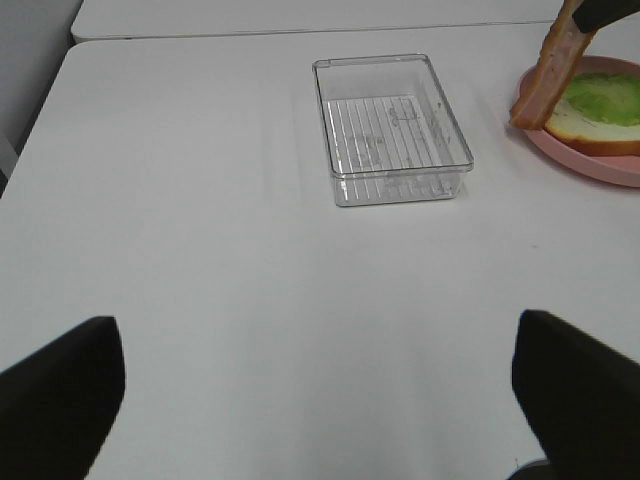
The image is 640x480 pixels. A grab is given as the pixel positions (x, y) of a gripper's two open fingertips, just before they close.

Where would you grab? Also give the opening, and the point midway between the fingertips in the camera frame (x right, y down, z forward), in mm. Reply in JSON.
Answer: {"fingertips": [[314, 157], [337, 156]], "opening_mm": 24, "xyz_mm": [8, -63, 510]}

